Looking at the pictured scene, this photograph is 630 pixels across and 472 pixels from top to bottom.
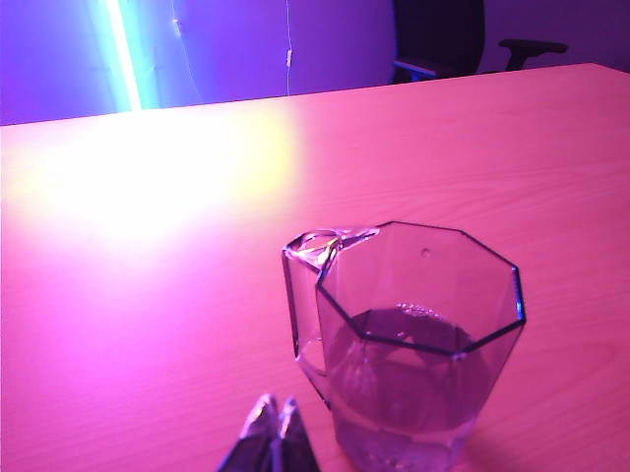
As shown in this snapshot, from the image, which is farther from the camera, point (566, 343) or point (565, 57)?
point (565, 57)

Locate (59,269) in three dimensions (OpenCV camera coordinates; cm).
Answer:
(-20.3, 2.5, 34.6)

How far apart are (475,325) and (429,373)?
5.5cm

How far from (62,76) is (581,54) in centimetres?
218.6

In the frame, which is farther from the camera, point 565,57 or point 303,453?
point 565,57

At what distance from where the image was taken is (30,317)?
0.304 metres

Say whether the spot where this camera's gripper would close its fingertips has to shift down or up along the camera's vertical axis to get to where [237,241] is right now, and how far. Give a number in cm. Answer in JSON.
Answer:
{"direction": "up", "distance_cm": 3.4}

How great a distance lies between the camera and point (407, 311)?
0.756 ft

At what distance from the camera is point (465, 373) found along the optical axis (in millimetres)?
153

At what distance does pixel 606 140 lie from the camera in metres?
0.556

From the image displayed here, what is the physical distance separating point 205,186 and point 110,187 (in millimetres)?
96

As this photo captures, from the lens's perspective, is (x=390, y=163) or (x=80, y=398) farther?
(x=390, y=163)

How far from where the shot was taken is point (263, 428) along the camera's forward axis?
0.282ft

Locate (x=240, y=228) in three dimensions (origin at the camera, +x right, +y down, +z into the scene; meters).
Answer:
(-0.073, -0.008, 0.393)

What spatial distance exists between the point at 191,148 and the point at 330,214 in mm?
225

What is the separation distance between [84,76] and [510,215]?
5.377 feet

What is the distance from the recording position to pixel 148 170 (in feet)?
1.606

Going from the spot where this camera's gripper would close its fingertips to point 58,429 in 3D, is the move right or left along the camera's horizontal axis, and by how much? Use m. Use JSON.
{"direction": "left", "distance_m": 0.130}

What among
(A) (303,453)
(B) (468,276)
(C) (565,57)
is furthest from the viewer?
(C) (565,57)

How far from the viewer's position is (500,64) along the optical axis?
1998mm

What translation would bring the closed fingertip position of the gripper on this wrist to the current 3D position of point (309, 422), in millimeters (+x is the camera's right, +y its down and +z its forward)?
(2, 60, 141)

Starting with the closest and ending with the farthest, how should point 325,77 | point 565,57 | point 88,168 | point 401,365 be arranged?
point 401,365 < point 88,168 < point 325,77 < point 565,57

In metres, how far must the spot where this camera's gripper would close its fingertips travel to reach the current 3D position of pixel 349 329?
0.064

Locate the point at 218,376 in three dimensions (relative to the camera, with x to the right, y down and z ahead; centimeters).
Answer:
(-6.2, 8.2, 26.3)

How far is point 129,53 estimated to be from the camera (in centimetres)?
159.0

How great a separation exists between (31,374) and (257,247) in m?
0.174

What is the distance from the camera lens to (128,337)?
288mm
